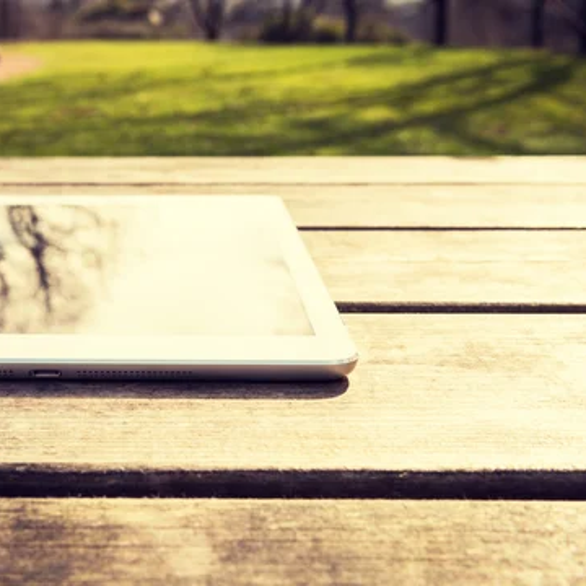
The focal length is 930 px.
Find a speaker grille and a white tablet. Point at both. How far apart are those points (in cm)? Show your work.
Speaker grille: pixel (135, 375), depth ≈ 25.8 cm
White tablet: pixel (72, 298), depth ≈ 28.1 cm
Offset across the image ≈ 2.9 cm
Depth offset = 28.1 − 25.8 = 2.3 cm
Straight-line distance = √(offset across the image² + depth offset²) = √(2.9² + 2.3²) = 3.7 cm
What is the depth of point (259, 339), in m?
0.260
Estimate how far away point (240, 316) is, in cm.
27.1
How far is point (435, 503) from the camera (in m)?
0.222
